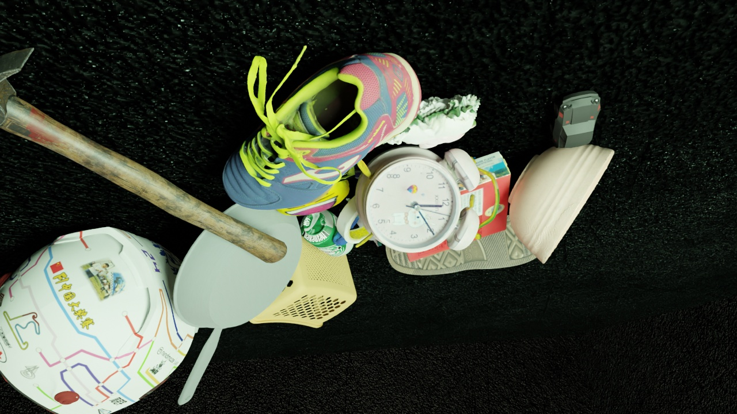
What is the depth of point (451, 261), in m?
0.809
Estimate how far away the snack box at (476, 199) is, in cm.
67.6
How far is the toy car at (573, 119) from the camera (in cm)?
54.4
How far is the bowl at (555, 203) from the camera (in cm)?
62.7
